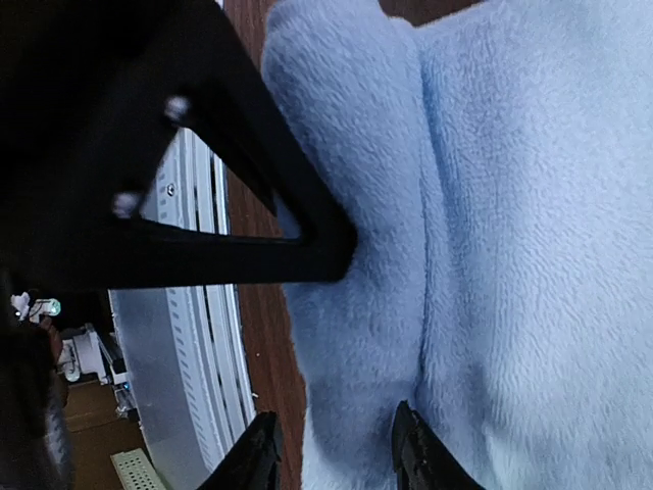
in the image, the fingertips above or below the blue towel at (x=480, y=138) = below
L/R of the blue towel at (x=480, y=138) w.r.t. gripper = right
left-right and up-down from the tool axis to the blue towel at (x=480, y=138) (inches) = right 2 and up 3
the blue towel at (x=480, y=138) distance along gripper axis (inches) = 1
